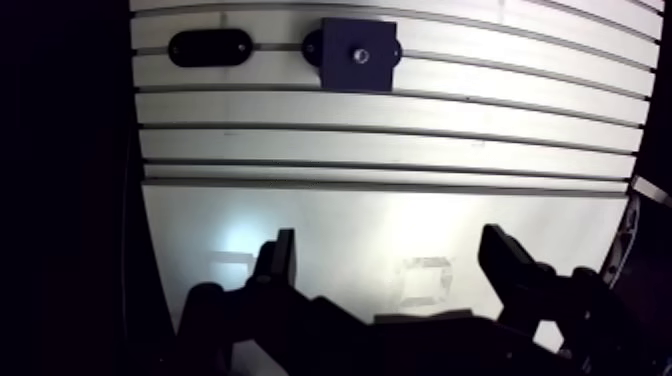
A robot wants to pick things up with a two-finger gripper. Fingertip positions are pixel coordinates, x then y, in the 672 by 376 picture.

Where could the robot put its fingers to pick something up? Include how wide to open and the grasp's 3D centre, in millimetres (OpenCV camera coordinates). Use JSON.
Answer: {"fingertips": [[210, 72], [211, 20]], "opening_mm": 65, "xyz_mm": [-132, -174, 423]}

